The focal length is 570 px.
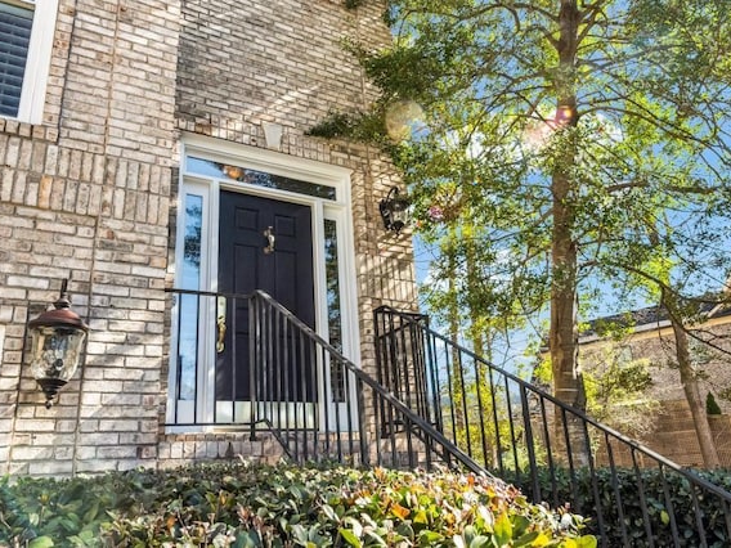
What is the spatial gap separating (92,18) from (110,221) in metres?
1.38

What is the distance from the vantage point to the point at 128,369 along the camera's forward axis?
294cm

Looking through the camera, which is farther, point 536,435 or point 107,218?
point 536,435

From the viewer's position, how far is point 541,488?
3690 mm

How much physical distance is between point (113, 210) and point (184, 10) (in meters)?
2.08

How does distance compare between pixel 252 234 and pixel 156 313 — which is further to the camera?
pixel 252 234

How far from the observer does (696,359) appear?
6.36 metres

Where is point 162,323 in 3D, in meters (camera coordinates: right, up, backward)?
(-1.13, -0.28, -3.16)

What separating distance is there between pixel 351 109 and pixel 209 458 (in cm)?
309

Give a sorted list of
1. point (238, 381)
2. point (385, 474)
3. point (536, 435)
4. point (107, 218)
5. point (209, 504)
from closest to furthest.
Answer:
1. point (209, 504)
2. point (385, 474)
3. point (107, 218)
4. point (238, 381)
5. point (536, 435)

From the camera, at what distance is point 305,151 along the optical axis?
4528mm

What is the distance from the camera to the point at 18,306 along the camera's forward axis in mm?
2798

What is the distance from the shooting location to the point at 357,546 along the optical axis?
125 centimetres

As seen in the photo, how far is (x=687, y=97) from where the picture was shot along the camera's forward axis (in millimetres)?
4329

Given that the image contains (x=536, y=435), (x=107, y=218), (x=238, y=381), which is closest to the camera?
(x=107, y=218)

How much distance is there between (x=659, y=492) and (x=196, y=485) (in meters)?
2.70

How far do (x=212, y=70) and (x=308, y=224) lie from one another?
54.2 inches

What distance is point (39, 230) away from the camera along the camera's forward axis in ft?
9.64

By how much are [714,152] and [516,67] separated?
1.74m

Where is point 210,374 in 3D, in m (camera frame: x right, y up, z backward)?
(-1.01, -0.66, -3.71)

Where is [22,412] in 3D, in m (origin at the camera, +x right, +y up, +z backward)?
(-1.63, -0.66, -2.67)

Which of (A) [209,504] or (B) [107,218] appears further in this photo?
(B) [107,218]

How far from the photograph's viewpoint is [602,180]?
4.41 meters
